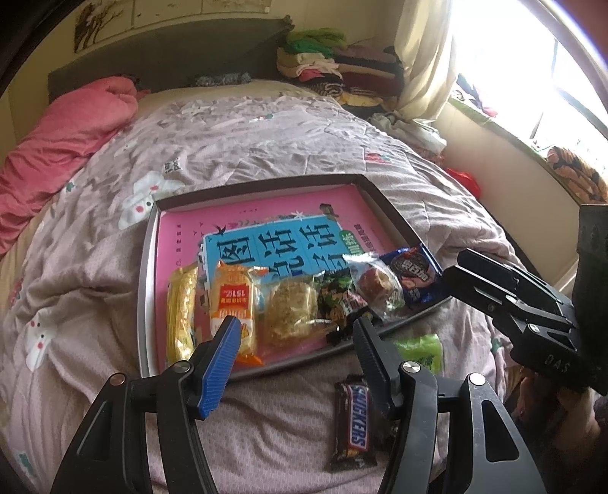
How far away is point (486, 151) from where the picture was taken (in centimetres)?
110.3

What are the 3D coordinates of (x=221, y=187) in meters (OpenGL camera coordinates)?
(-0.101, 0.094, -0.283)

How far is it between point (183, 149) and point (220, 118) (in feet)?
0.800

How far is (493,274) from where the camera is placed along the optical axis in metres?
0.145

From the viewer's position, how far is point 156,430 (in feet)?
0.401

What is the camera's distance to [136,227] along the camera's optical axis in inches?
9.64

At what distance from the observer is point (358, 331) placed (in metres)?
0.103

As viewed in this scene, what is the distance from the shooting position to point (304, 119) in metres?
0.637

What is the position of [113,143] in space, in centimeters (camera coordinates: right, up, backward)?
(-55.4, 34.7, -46.7)

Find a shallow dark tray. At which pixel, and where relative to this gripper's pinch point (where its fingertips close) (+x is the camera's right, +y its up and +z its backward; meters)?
(148,266), offset (-0.157, 0.029, -0.079)

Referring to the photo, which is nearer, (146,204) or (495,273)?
(495,273)

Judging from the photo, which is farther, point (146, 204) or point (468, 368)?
point (146, 204)

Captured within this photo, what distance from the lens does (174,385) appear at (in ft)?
0.203

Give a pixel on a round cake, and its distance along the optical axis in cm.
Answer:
(290, 311), 18.5 cm

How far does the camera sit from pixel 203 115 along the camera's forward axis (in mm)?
591

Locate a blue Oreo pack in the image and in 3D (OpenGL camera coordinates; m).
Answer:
(414,277), at (0.115, -0.017, -0.216)

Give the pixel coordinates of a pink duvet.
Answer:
(64,137)

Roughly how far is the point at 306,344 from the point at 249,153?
39.4 centimetres

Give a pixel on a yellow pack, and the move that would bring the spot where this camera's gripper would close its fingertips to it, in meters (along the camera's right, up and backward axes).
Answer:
(181,308), offset (-0.098, -0.006, -0.046)

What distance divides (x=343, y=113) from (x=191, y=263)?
0.850 metres

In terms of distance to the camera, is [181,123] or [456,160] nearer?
[181,123]

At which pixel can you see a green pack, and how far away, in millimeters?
(422, 351), 193 millimeters

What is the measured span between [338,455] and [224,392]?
0.103m
